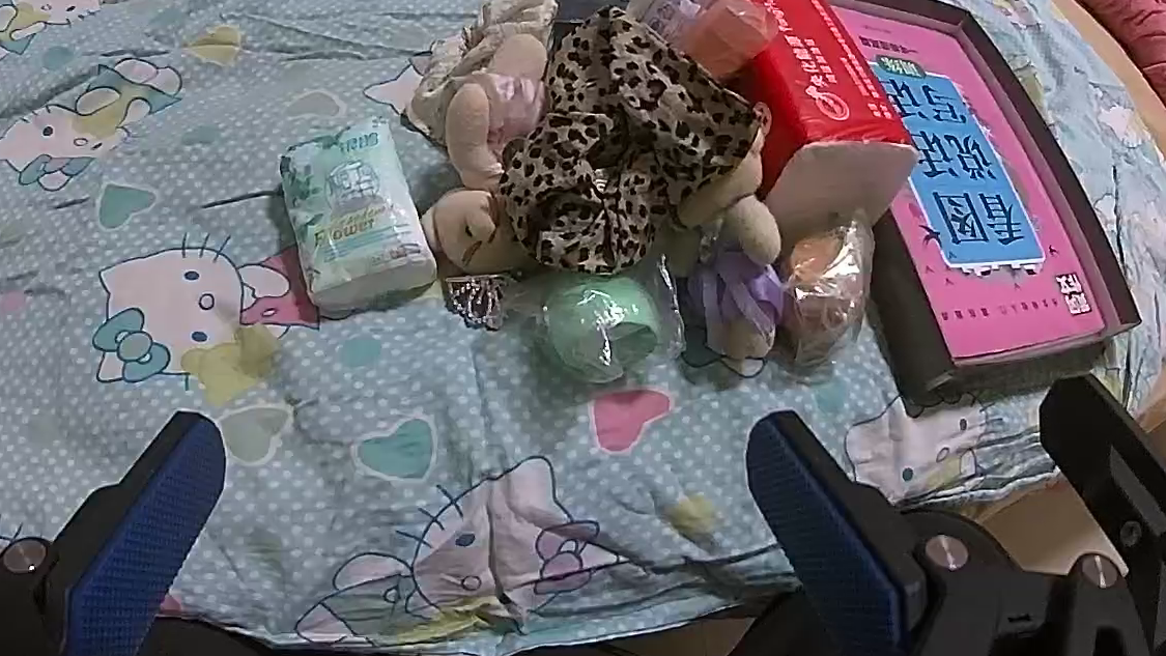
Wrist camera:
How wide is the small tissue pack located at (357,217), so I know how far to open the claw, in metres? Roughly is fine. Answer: approximately 0.05 metres
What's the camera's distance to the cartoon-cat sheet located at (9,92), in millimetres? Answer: approximately 319 millimetres
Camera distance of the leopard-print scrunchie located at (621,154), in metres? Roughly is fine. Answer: approximately 0.24 metres
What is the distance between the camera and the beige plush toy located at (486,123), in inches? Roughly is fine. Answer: approximately 10 inches
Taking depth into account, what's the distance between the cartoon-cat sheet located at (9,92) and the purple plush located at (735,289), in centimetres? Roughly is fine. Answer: approximately 43 centimetres
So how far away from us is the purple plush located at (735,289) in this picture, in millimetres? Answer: approximately 238 millimetres
